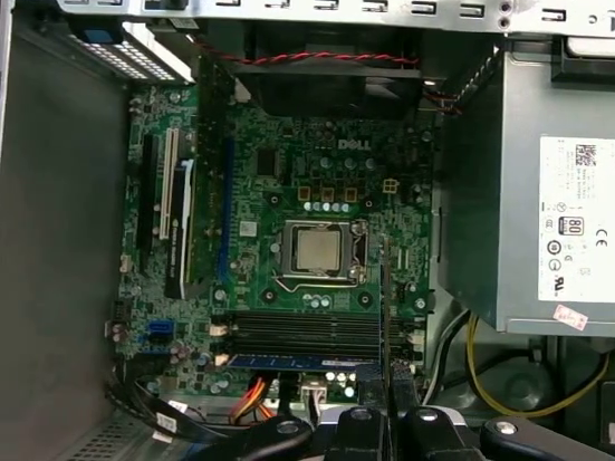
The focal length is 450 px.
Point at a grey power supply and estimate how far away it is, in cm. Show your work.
Location: (558, 214)
Endpoints: (554, 334), (557, 84)
Span in the image = sqrt((557 - 554)^2 + (334 - 84)^2) = 250 px
Actual span: about 11.9 cm
Distance = focal length * actual span / span in the image = 450 * 11.9 / 250 = 21.4 cm
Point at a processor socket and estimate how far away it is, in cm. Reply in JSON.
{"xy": [325, 249], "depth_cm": 34.3}
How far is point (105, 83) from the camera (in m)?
0.325
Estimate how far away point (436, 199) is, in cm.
35.8
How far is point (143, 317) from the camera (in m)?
0.343
